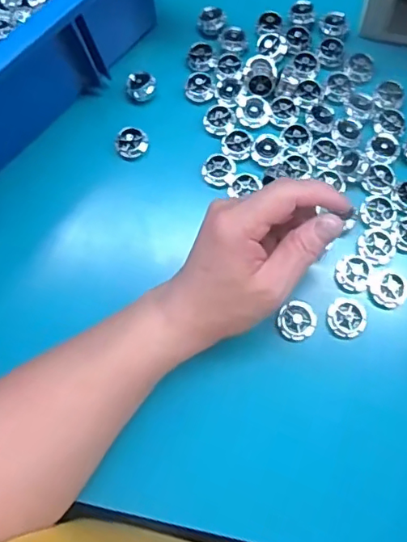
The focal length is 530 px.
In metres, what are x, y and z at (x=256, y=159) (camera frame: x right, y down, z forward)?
(0.042, -0.089, 0.396)

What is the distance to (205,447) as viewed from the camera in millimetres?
384

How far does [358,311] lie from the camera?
1.202 ft

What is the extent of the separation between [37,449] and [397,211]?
0.282 metres

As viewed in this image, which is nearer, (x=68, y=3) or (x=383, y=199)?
(x=68, y=3)

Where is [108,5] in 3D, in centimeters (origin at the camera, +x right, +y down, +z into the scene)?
(-6.7, -18.9, 34.9)

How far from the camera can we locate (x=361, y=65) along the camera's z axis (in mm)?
404

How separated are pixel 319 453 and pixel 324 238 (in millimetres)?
162

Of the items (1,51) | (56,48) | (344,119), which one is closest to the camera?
(1,51)

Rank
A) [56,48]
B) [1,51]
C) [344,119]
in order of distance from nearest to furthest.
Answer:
[1,51] → [56,48] → [344,119]

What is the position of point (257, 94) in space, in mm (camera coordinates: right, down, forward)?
(44, -144, 402)

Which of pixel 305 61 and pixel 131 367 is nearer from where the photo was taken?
pixel 131 367

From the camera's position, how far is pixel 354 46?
41.9 centimetres

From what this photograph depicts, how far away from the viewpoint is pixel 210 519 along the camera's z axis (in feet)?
1.244

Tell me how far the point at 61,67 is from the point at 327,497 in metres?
0.357

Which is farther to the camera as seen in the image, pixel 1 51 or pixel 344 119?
pixel 344 119

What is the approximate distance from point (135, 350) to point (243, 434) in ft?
0.363

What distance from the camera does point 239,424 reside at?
1.272 feet

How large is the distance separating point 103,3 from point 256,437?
1.044ft

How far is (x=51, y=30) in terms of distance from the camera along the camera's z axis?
1.062 feet

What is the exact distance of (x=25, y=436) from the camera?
12.98 inches

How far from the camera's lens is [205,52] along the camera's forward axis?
41.6 cm
